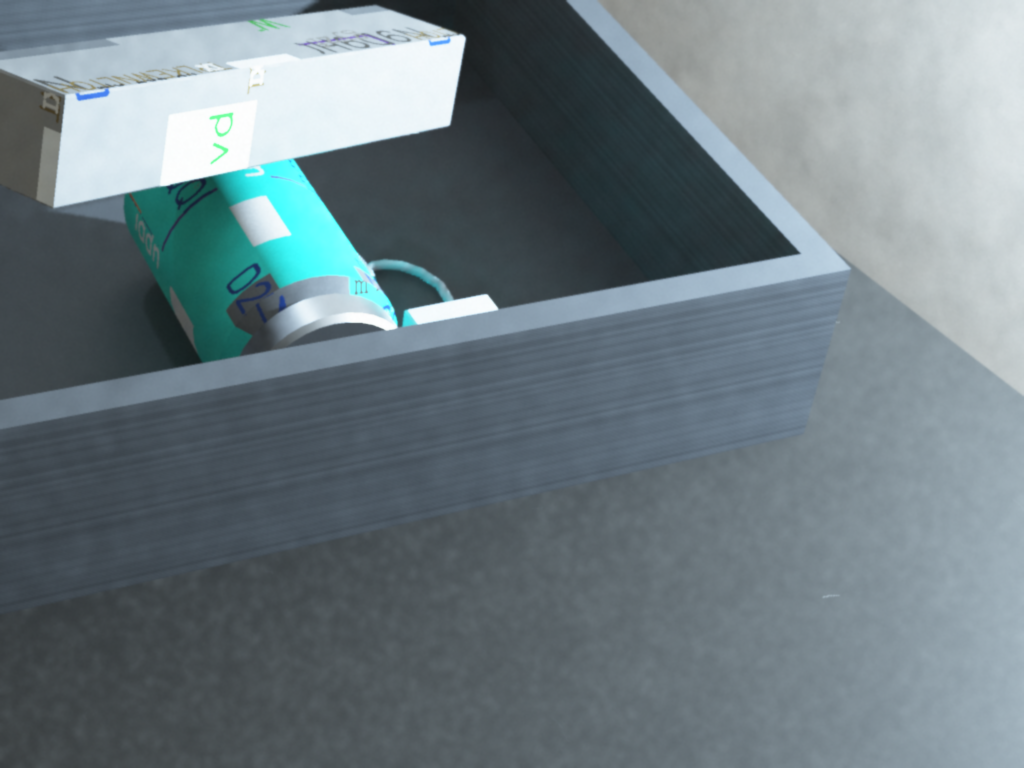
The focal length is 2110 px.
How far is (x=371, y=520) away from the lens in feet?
2.305

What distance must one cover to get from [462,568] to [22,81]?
8.26 inches

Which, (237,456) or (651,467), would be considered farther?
(651,467)

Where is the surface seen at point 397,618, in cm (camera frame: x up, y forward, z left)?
(-7.5, 67.6, 3.7)

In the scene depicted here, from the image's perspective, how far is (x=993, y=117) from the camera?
1.224 m

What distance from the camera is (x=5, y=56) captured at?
2.152 ft

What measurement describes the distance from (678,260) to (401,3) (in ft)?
0.681

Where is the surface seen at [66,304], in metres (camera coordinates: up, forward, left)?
(0.029, 0.774, 0.163)

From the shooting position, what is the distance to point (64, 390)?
2.051 ft

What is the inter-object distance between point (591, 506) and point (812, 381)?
9.6 centimetres

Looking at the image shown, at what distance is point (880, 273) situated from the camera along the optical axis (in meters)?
1.337

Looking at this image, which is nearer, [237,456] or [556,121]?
[237,456]

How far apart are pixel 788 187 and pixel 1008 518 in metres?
0.651

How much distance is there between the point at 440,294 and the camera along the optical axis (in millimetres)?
807

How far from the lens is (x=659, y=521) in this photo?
0.729m

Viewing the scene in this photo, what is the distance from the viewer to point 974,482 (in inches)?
30.29

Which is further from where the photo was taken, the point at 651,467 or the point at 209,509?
the point at 651,467
